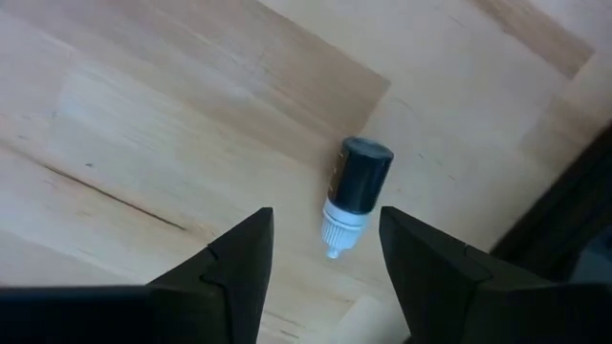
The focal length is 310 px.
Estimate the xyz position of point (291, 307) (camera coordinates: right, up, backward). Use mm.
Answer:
(-7, -69, -155)

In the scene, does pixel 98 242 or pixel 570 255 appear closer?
pixel 570 255

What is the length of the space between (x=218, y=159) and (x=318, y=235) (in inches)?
2.14

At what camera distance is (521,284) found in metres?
0.057

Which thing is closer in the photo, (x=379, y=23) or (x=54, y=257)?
(x=379, y=23)

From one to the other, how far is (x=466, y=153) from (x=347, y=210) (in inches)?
2.10

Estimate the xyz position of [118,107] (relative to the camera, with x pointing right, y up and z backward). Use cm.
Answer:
(-6.9, 2.3, -11.5)

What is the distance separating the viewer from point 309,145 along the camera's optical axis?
0.121 meters

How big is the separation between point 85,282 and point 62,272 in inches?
0.43

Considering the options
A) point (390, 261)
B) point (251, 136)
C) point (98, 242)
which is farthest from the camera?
point (98, 242)

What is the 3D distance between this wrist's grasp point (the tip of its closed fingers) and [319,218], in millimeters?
25

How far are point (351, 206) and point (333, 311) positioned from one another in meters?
0.074

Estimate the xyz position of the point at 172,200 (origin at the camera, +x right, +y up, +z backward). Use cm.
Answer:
(-5.6, -1.3, -13.1)

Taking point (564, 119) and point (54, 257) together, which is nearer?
point (564, 119)

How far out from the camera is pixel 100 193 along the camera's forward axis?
0.424 feet

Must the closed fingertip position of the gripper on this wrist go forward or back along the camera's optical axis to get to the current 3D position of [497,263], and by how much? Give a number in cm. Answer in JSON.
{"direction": "back", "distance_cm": 4.3}

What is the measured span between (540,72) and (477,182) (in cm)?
4.6

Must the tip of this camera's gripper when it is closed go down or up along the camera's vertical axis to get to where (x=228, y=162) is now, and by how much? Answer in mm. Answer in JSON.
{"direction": "up", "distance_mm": 21}

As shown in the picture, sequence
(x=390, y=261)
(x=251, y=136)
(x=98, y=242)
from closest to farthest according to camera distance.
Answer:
(x=390, y=261), (x=251, y=136), (x=98, y=242)

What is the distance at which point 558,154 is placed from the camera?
122 mm

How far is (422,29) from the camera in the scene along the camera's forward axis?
4.09 inches

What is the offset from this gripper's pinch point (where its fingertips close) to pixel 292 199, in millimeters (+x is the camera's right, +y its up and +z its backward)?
(-16, 6, -21)

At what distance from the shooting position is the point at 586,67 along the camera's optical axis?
0.356ft

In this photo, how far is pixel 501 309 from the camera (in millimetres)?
52

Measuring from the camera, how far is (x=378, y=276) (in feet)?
0.481

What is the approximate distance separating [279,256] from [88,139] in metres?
0.092

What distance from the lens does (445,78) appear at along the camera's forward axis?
110mm
